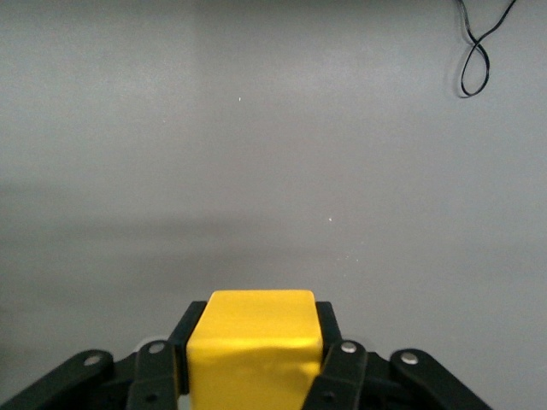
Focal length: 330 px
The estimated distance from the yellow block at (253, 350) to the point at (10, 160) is 0.60 m.
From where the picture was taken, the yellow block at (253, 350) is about 0.11 m away.
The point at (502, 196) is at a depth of 0.53 m.
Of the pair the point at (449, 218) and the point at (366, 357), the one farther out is the point at (449, 218).
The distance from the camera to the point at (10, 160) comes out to 0.52 m.
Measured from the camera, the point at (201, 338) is 0.12 m away.
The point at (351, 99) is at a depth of 0.49 m.
